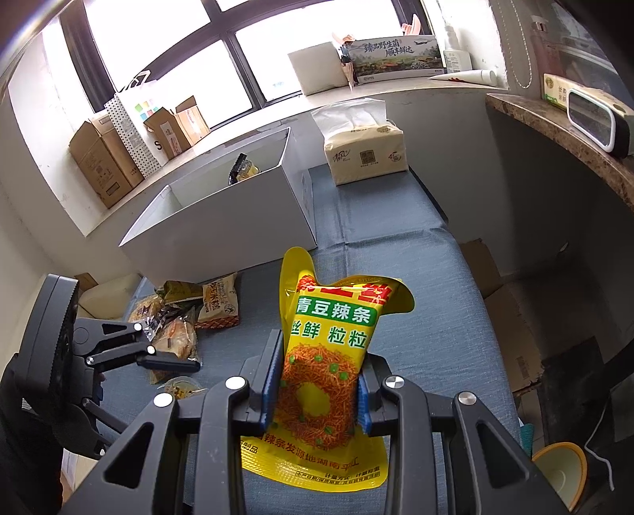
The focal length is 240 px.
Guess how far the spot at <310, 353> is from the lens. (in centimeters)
The spot at <310, 353> sits about 9 centimeters away.
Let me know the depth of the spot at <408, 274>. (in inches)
9 inches.
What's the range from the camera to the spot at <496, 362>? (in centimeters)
It's 15 centimeters away.
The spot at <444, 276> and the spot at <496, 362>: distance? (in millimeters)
approx 103 millimeters
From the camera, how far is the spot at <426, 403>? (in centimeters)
Estimated at 6 centimeters.
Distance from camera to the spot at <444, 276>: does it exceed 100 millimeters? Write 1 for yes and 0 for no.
1
